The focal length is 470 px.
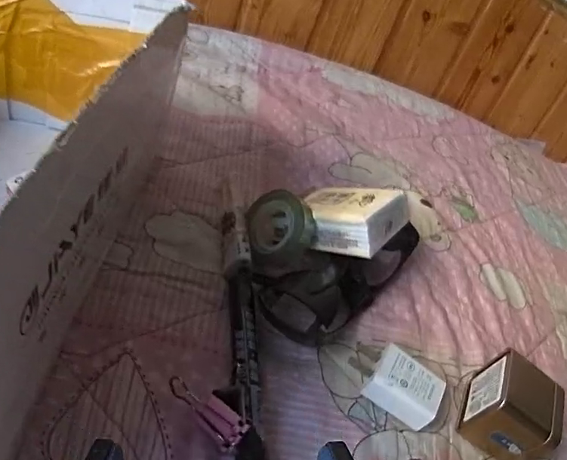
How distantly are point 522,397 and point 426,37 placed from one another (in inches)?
17.21

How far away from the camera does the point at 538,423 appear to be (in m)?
0.205

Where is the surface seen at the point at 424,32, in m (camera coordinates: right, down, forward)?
(0.171, -0.242, 0.505)

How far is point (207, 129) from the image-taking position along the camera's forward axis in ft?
1.184

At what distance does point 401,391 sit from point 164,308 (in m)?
0.132

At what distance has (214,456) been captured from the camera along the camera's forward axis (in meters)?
0.186

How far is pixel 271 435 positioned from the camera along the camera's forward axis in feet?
0.670

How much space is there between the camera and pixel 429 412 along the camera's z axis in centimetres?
22.4

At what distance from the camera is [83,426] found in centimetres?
17.8

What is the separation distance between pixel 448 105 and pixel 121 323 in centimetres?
50.3

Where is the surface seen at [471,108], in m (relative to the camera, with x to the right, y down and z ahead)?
(0.246, -0.168, 0.565)

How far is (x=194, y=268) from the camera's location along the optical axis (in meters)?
0.260

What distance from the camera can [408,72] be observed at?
0.545m

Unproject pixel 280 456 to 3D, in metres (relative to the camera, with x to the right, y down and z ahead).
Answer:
(0.001, 0.104, 0.198)

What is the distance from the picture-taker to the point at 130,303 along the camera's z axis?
23.0 cm

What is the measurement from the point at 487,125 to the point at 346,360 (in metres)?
0.458
